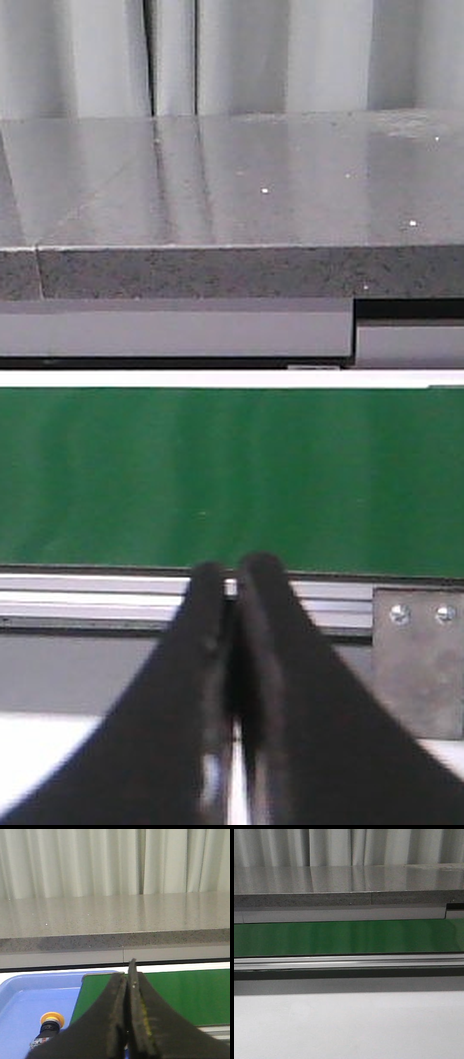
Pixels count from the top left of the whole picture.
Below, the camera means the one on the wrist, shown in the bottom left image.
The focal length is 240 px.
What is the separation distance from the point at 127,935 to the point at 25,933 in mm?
257

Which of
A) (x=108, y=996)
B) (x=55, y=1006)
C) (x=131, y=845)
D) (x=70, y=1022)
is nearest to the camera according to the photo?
(x=108, y=996)

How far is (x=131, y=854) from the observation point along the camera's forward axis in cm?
99.2

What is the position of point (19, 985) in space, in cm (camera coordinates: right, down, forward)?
(-20.1, 8.7, 51.6)

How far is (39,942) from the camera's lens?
1.933 ft

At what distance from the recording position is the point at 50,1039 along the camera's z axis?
62 millimetres

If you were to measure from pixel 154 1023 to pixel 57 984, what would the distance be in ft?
1.55

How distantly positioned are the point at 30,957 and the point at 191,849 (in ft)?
2.59

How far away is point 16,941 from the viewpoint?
587 mm

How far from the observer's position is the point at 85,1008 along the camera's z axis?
0.35 metres

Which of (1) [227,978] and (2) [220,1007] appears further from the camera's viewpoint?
(1) [227,978]

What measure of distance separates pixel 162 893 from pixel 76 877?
0.39m

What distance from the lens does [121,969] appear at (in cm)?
59.3

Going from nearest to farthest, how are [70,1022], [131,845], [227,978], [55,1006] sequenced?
1. [70,1022]
2. [227,978]
3. [55,1006]
4. [131,845]

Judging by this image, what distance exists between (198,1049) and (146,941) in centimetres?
53.8

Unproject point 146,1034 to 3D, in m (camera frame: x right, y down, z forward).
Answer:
(0.008, 0.023, 0.062)

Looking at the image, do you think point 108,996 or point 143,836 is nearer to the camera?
point 108,996

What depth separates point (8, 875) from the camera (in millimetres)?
1048

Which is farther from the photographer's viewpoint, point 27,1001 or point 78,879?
point 78,879

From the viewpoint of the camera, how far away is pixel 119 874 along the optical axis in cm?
102.7

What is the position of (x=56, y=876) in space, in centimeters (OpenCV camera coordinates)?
(-25.7, -29.8, 105.1)

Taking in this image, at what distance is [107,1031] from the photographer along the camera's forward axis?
0.212 feet

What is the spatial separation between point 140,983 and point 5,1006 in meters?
0.44
